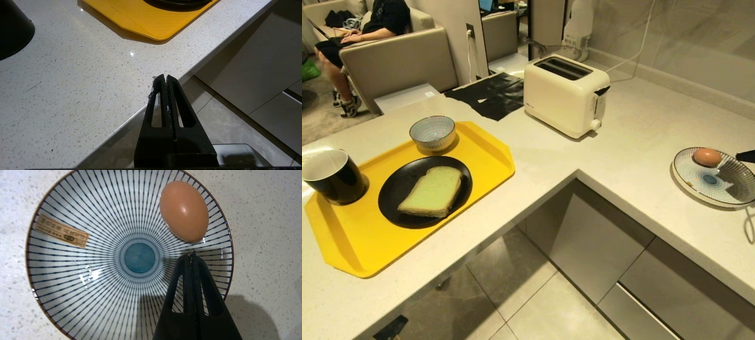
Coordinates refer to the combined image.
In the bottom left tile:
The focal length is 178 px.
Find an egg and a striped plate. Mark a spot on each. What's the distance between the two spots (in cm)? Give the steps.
Egg: at (184, 211), depth ≈ 16.0 cm
Striped plate: at (78, 285), depth ≈ 16.5 cm
Offset in the image plane ≈ 11.9 cm
Depth offset = 16.5 - 16.0 = 0.5 cm
Total distance = sqrt(offset in the image plane^2 + depth offset^2) = sqrt(11.9^2 + 0.5^2) = 11.9 cm
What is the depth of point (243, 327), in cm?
21.8
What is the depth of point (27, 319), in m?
0.166
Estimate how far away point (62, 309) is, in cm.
15.2
